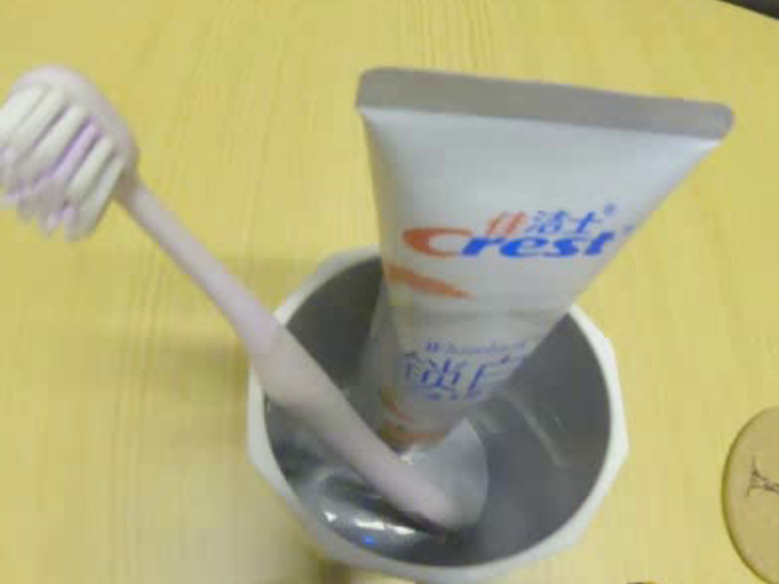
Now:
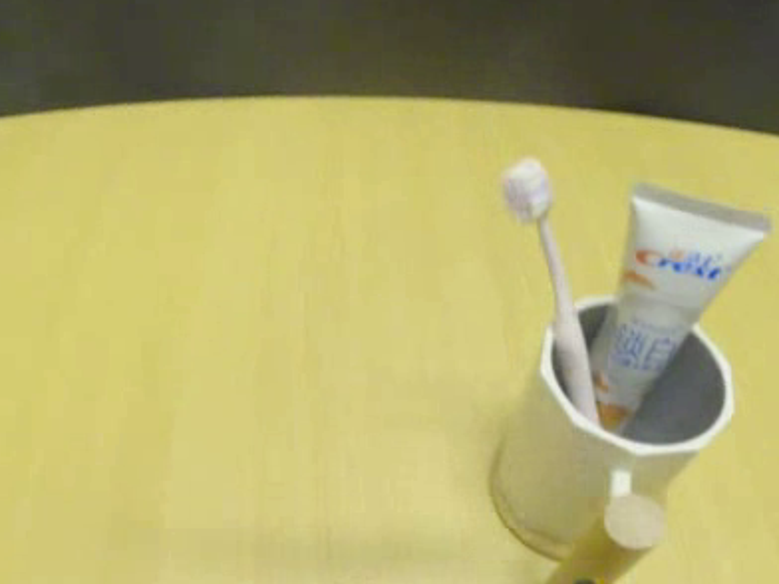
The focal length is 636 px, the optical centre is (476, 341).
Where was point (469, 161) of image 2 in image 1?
[640, 52]
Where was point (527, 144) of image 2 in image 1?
[695, 37]
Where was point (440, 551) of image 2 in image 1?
[679, 579]
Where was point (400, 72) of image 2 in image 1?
out of view
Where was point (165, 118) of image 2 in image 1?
out of view
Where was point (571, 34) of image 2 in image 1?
out of view
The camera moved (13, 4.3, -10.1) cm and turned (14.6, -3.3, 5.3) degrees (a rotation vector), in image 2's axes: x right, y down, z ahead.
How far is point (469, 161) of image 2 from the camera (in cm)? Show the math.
In image 1: (640, 52)
Lens distortion: too large to triangulate
Estimated depth ≈ 54.2 cm
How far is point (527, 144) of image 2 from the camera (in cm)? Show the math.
In image 1: (695, 37)
Lens distortion: too large to triangulate
Estimated depth ≈ 57.6 cm
